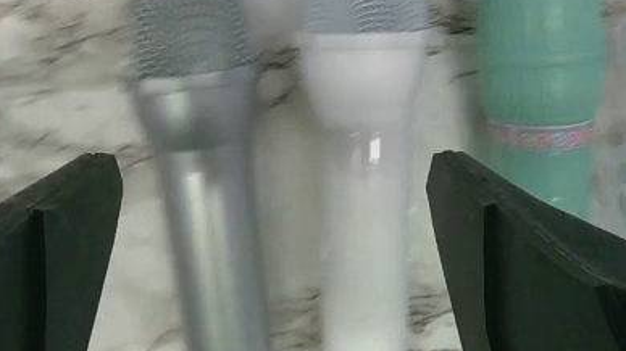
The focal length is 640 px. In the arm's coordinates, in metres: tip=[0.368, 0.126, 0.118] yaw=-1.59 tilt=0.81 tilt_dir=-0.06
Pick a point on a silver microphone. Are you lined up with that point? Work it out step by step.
Silver microphone: at (196, 71)
Spot straight below the gripper: (272, 117)
Offset right in the picture ≈ -0.024 m
Offset up in the picture ≈ 0.021 m
Picture right, in the arm's axes = (cos(yaw), sin(yaw)) = (cos(-1.59), sin(-1.59)) = (-0.019, -1.000)
Picture up, in the arm's axes = (-sin(yaw), cos(yaw)) = (1.000, -0.019)
Move = offset right × picture right + offset up × picture up = -0.024 × (-0.019, -1.000) + 0.021 × (1.000, -0.019) = (0.021, 0.024) m
Goal = tip + move = (0.368, 0.126) + (0.021, 0.024) = (0.389, 0.150) m
Distance to move = √(0.021² + 0.024²) = 0.032 m
Lined up (within 0.02 m)? 0.032 ≥ 0.02, so no
